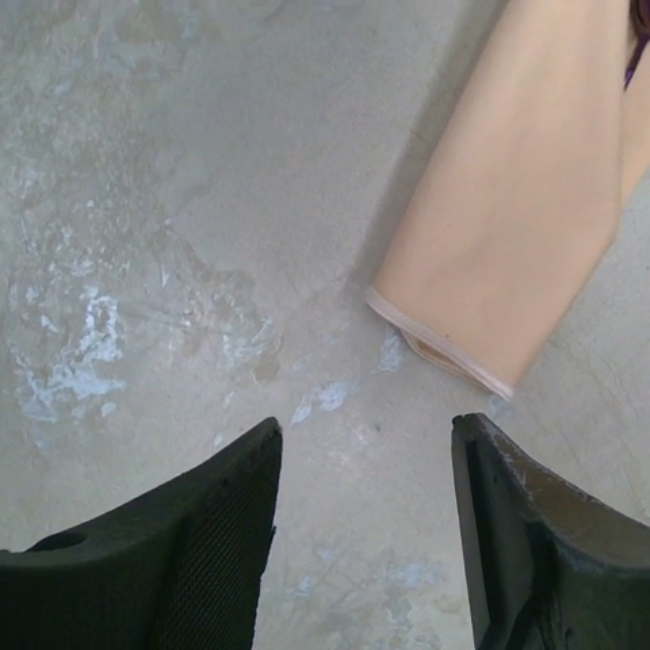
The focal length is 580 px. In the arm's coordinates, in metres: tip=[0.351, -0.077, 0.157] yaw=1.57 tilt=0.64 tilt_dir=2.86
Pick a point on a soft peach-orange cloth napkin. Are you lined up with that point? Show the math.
Soft peach-orange cloth napkin: pixel (551, 142)
Going straight down, the gripper lands at: (331, 319)
Error right in the picture ≈ 0.098 m
Error up in the picture ≈ 0.082 m
Picture right, in the arm's axes = (cos(yaw), sin(yaw)) = (cos(1.57), sin(1.57)) = (0.001, 1.000)
Picture up, in the arm's axes = (-sin(yaw), cos(yaw)) = (-1.000, 0.001)
Move = error right × picture right + error up × picture up = 0.098 × (0.001, 1.000) + 0.082 × (-1.000, 0.001) = (-0.082, 0.098) m
New position = tip + move = (0.351, -0.077) + (-0.082, 0.098) = (0.269, 0.021) m
Length of the move = √((-0.082)² + 0.098²) = 0.128 m
Lined up (within 0.02 m)? 0.128 ≥ 0.02, so no
